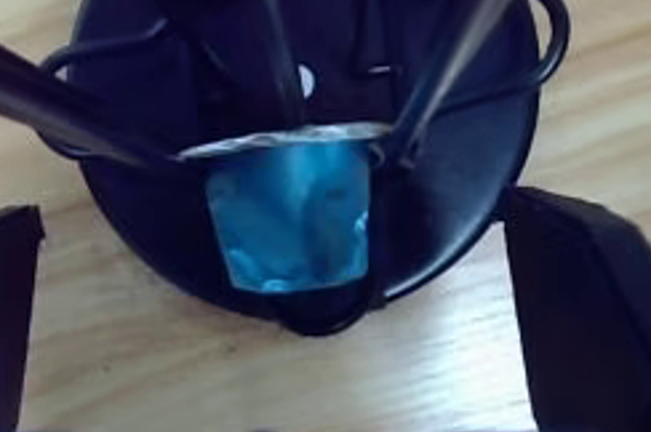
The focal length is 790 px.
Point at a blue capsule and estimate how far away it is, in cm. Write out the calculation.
Position in the image: (289, 222)
Endpoints: (210, 223), (369, 201)
Apparent span = √((369 − 210)² + (223 − 201)²) = 161 px
Real span ≈ 2.6 cm
Depth = focal length × real span / apparent span = 790 × 2.6 / 161 = 12.8 cm
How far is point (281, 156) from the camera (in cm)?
11.9
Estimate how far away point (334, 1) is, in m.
0.180
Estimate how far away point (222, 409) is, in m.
0.195
